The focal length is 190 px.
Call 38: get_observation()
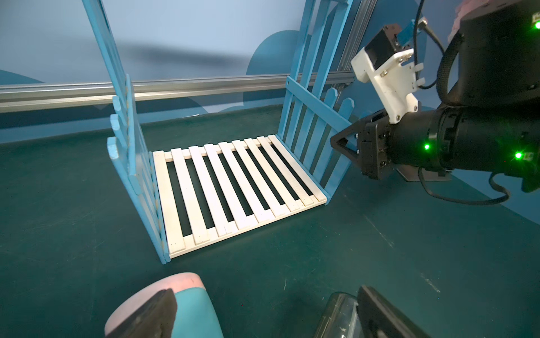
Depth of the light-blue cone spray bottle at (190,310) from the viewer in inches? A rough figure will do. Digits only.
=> 6
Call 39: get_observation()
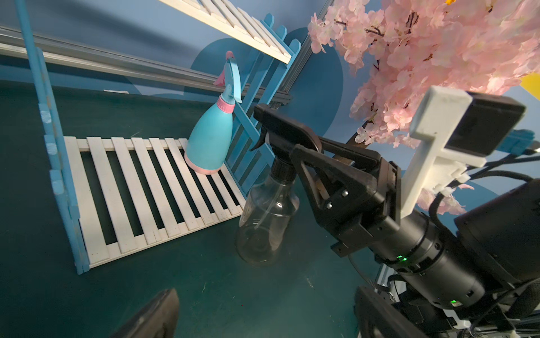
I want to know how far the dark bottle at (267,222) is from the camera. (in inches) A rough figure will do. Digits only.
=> 10
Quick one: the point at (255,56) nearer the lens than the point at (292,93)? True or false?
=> true
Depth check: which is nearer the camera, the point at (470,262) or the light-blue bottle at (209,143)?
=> point at (470,262)
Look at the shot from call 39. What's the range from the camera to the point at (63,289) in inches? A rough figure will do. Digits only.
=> 9
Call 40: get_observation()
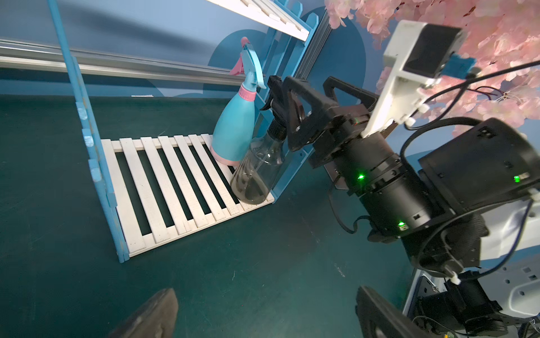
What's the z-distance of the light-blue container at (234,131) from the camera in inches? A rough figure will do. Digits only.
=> 14
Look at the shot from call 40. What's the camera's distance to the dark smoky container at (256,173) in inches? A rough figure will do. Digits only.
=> 13
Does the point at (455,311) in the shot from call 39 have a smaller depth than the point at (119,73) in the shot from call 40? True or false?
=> true
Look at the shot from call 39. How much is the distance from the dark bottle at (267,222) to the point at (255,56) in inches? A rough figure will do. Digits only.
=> 11
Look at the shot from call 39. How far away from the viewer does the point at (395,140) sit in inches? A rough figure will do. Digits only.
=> 19
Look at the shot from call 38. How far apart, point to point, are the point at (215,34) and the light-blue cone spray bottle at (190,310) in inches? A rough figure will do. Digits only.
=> 20
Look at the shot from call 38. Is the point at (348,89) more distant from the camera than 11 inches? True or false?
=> true
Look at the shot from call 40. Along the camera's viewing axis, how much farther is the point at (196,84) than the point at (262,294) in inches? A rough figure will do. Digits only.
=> 8
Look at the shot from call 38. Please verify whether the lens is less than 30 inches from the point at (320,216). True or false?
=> true
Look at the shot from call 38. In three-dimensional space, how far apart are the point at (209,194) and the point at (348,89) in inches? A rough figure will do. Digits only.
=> 25
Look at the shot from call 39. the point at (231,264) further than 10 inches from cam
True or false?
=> true
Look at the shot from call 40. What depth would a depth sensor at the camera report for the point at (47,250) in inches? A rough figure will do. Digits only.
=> 9
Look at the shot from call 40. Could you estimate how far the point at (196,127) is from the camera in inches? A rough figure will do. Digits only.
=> 18
